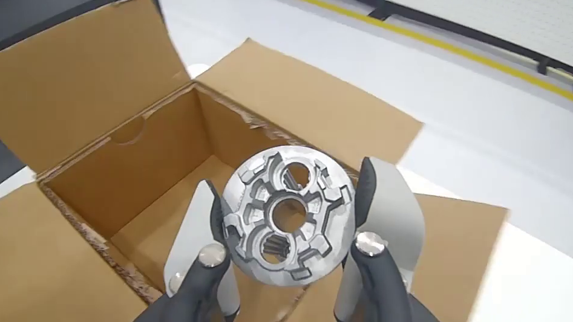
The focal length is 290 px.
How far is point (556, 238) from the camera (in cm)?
116.6
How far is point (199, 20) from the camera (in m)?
2.046
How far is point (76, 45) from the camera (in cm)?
30.9
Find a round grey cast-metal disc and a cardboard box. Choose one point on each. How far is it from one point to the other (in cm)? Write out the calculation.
Round grey cast-metal disc: at (298, 255), depth: about 10.2 cm
Cardboard box: at (97, 101), depth: about 33.7 cm
Difference across the image: about 26.2 cm
Depth difference = 33.7 - 10.2 = 23.5 cm
Total distance = sqrt(difference across the image^2 + depth difference^2) = sqrt(26.2^2 + 23.5^2) = 35.2 cm
